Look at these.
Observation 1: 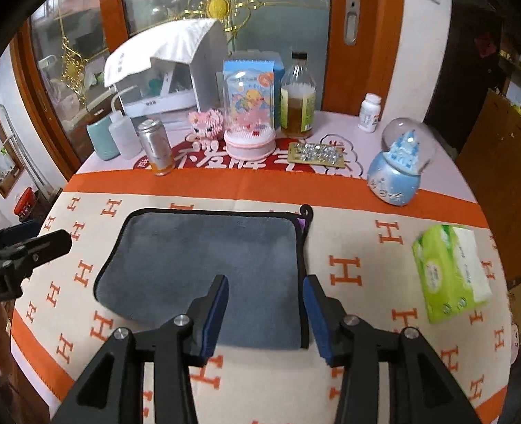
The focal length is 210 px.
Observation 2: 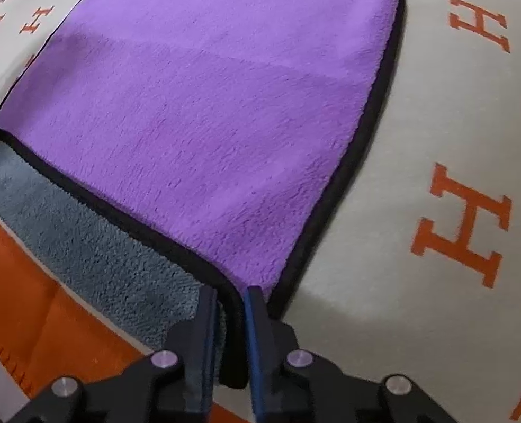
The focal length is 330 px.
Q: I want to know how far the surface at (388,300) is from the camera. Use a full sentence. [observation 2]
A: The camera depth at the surface at (388,300) is 125 mm.
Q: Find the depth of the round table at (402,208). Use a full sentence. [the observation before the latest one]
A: From the lens, the round table at (402,208) is about 325 mm away.
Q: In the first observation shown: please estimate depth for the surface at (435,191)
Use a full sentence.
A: In camera coordinates, the surface at (435,191) has a depth of 351 mm.
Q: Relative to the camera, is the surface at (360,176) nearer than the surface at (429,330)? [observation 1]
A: nope
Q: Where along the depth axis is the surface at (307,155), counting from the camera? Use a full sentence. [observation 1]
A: The distance between the lens and the surface at (307,155) is 410 mm.
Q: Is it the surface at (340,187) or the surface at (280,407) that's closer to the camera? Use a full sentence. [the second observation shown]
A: Between the surface at (280,407) and the surface at (340,187), the nearer to the camera turns out to be the surface at (280,407).
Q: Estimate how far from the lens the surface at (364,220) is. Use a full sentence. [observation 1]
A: Measured from the camera, the surface at (364,220) is 313 mm away.
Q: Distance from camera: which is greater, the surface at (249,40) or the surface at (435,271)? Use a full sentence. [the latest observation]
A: Seen from the camera, of the surface at (249,40) and the surface at (435,271) the further one is the surface at (249,40).
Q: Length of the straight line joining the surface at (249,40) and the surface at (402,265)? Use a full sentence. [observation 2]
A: Measured point to point, the surface at (249,40) and the surface at (402,265) are 147 mm apart.
